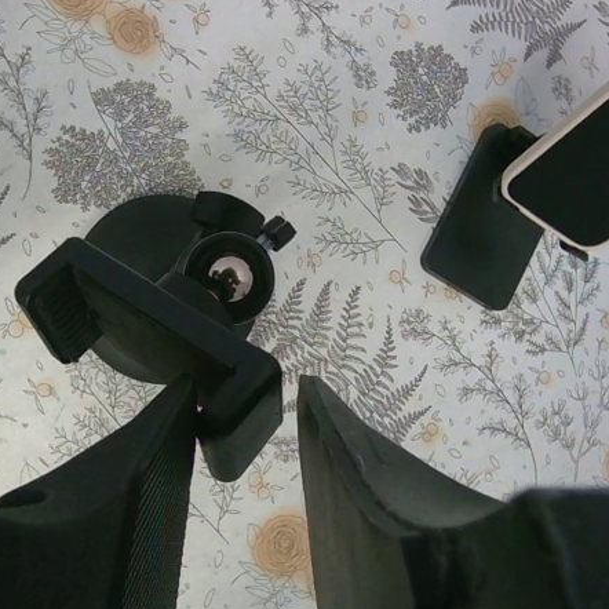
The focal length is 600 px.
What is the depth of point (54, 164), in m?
0.350
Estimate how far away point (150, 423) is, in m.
0.106
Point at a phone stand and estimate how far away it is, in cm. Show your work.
Position in the image: (478, 251)
Endpoints: (453, 192), (541, 236)
Apparent size = √((541 − 453)² + (236 − 192)²) = 98 px
Real size ≈ 7.0 cm
Distance from the camera = focal length × real size ÷ apparent size = 600 × 7.0 ÷ 98 = 42.9 cm
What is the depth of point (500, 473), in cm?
41.6
